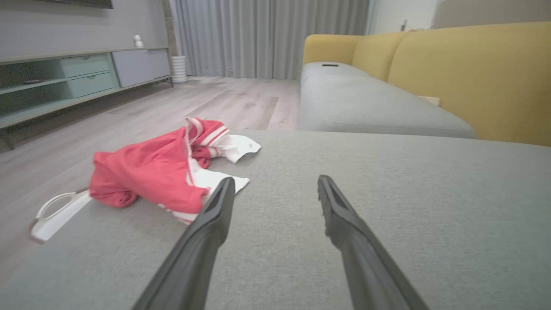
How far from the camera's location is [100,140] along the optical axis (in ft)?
4.439

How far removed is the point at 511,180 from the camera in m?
0.319

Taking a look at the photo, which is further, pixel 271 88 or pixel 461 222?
pixel 271 88

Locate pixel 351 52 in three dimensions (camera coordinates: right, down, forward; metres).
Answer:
(0.964, -1.417, 2.631)

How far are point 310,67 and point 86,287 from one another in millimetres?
2328

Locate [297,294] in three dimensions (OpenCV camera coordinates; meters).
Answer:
(0.020, 0.119, 0.190)

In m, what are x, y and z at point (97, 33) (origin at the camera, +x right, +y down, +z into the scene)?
(-1.858, -1.363, 2.079)

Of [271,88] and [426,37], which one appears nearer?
[426,37]

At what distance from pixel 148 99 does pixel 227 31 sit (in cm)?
201.1

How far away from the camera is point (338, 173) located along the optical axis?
333 mm

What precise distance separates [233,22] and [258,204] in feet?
13.083

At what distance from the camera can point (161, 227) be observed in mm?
247

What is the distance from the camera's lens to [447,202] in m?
0.275

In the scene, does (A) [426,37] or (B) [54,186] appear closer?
(B) [54,186]

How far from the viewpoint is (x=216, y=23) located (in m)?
3.431

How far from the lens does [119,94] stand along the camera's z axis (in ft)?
8.034

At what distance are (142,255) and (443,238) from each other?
332mm

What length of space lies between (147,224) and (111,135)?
5.081 ft

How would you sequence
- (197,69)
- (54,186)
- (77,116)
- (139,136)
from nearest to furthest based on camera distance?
(54,186), (139,136), (77,116), (197,69)

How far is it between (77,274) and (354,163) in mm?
388

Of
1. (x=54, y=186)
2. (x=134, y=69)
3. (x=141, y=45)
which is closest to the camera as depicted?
(x=54, y=186)

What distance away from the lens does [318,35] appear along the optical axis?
2.694 m

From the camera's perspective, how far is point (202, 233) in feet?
0.236
